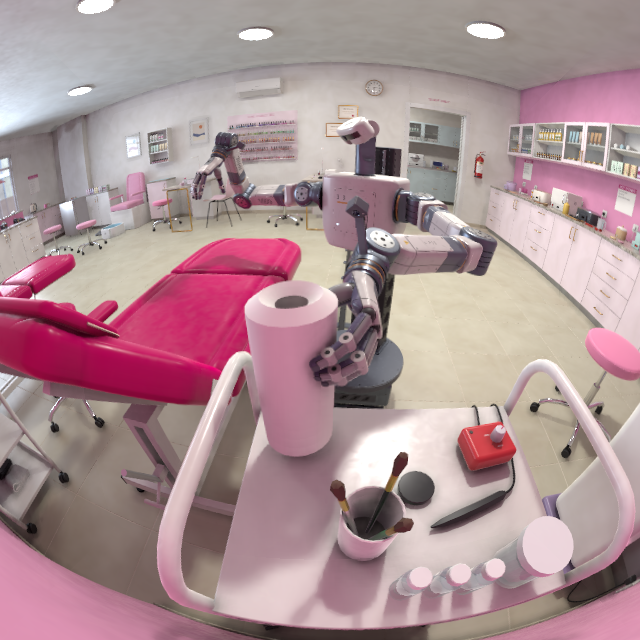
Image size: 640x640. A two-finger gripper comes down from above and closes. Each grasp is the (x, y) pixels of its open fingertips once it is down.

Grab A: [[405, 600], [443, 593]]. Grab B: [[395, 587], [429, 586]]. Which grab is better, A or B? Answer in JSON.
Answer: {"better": "B", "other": "blocked"}

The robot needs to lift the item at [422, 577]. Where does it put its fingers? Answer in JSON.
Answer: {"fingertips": [[393, 588], [432, 584]]}

